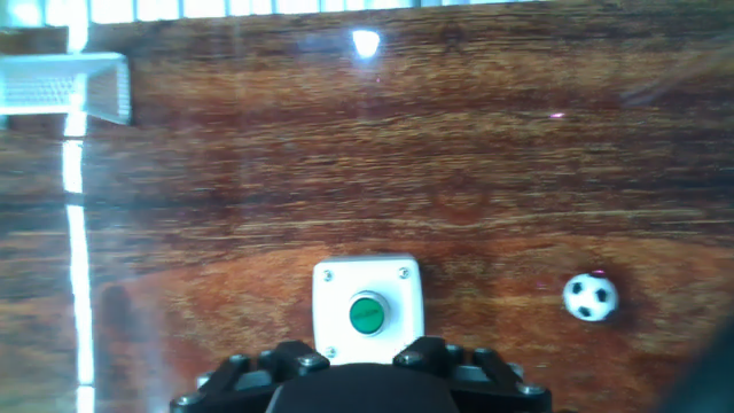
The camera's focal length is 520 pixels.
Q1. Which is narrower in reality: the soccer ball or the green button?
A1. The green button

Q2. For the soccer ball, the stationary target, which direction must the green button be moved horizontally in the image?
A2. Right

